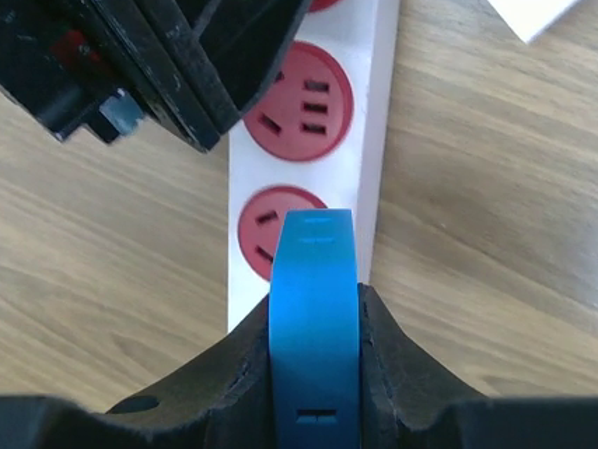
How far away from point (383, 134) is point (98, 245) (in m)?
0.143

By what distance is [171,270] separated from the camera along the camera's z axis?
0.247 meters

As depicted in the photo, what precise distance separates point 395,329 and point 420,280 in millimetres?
101

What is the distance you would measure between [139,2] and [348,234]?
0.062 m

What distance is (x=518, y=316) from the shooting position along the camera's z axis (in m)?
0.197

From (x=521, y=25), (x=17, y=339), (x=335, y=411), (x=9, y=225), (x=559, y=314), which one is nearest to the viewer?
(x=335, y=411)

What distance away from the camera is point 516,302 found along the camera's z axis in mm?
196

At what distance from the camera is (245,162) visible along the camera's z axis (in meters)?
0.185

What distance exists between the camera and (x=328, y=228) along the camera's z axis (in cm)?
12.7

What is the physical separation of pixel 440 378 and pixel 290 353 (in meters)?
0.029

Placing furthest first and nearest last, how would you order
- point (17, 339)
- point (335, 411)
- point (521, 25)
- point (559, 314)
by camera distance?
point (17, 339), point (559, 314), point (521, 25), point (335, 411)

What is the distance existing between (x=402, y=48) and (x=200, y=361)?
0.130 m

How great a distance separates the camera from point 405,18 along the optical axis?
0.588 ft

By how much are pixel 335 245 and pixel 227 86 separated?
4.2cm

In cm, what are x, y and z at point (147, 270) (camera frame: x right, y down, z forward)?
(-6.7, 2.1, 25.2)

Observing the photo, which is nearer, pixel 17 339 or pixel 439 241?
pixel 439 241

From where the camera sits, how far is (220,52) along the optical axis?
121mm

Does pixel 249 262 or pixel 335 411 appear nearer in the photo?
pixel 335 411

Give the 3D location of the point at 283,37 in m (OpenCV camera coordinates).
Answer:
(-0.003, -0.043, 0.127)

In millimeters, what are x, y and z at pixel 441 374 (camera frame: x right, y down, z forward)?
(23, 24, 86)

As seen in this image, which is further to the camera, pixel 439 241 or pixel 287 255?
pixel 439 241

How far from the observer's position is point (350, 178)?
17.2cm

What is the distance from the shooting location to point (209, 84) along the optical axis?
10.6cm
